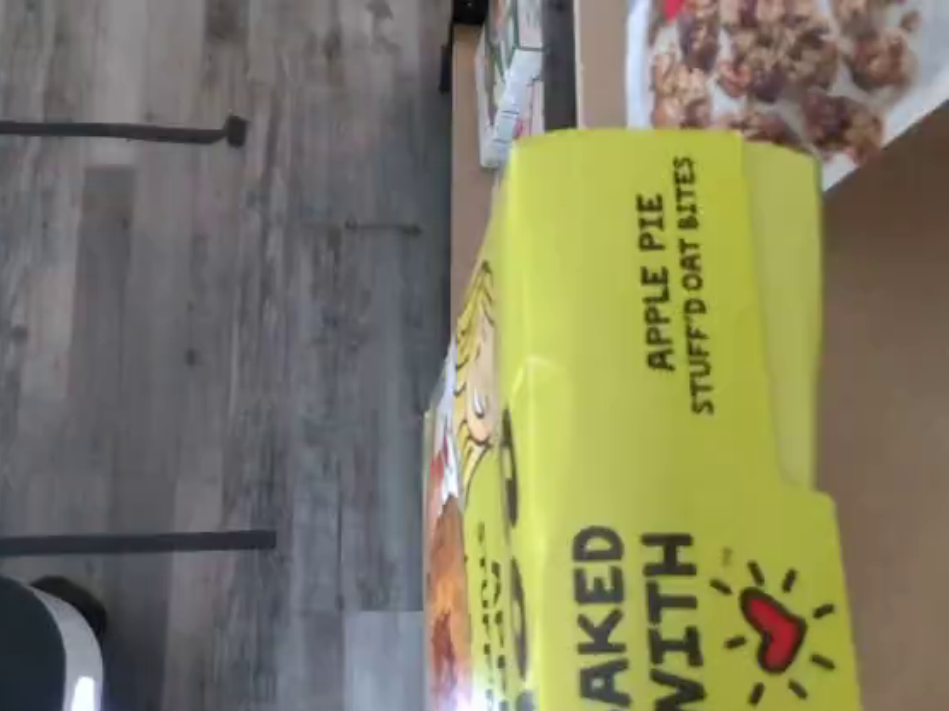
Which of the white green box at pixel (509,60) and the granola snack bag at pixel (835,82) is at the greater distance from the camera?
white green box
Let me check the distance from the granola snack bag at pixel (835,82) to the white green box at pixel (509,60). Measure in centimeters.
67.9
